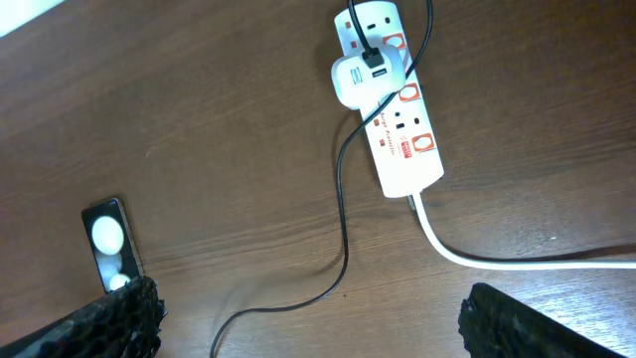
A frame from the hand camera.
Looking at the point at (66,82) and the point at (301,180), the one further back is the point at (66,82).
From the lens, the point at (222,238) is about 0.420 m away.
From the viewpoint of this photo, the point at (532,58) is 0.326 m away.
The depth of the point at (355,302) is 0.382 m.
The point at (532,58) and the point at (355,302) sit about 0.326 m from each other.
